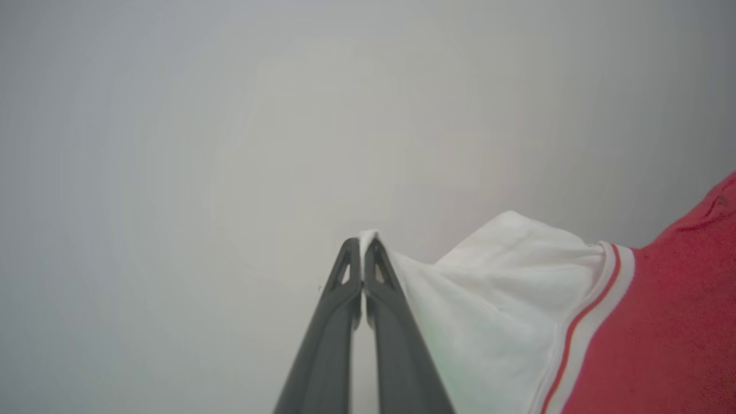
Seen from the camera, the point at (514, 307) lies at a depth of 228 mm.
